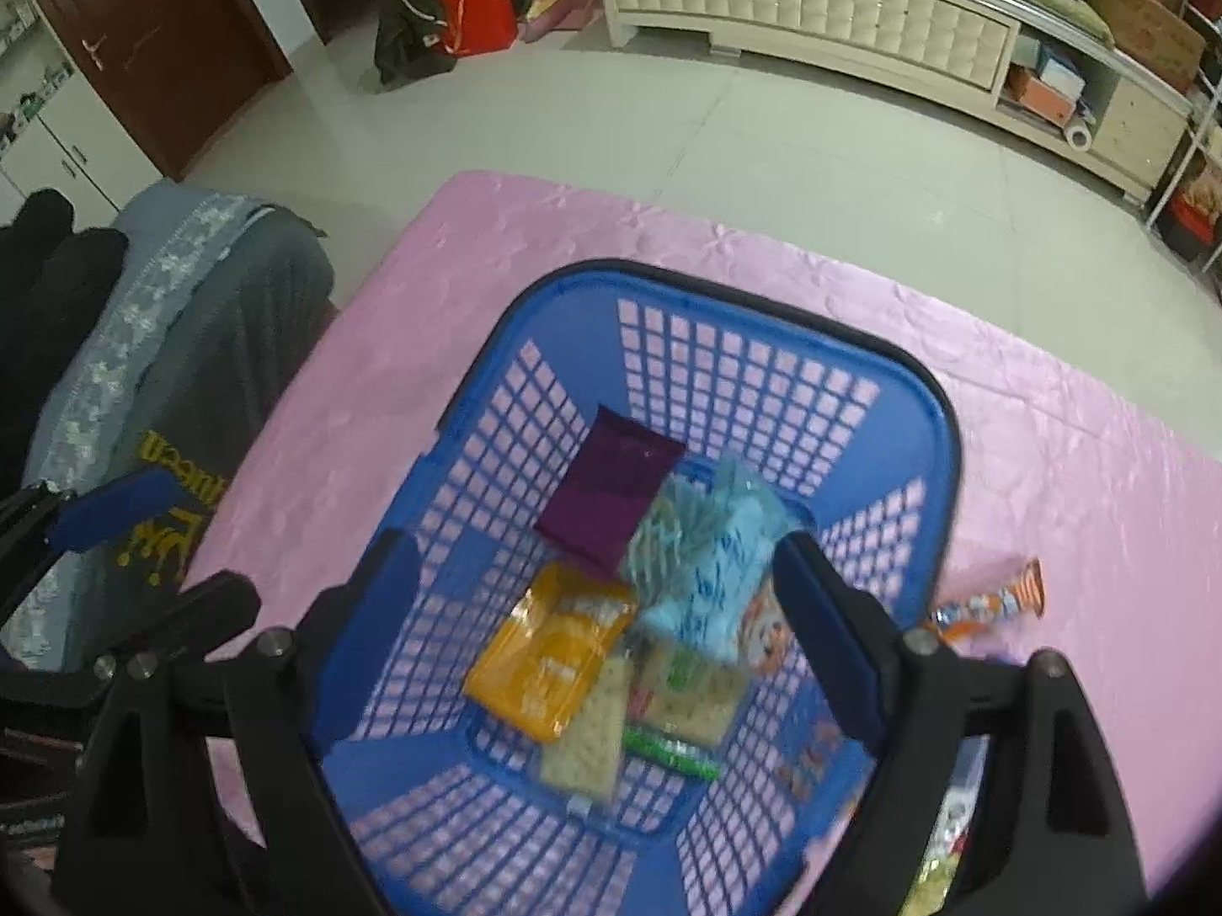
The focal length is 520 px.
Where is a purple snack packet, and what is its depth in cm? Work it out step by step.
Location: (606, 494)
Endpoints: (570, 561), (643, 426)
Span in the image = √((643 − 570)² + (561 − 426)²) = 153 px
Real span ≈ 7.4 cm
Distance = focal length × real span ÷ span in the image = 520 × 7.4 ÷ 153 = 25.2 cm
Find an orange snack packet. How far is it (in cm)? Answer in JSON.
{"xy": [994, 604], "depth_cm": 19.8}
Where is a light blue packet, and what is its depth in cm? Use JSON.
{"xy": [712, 566], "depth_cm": 19.5}
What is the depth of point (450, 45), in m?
1.34
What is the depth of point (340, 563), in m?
0.29
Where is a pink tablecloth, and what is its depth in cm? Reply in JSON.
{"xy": [509, 237], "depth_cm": 39.1}
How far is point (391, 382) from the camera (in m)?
0.35
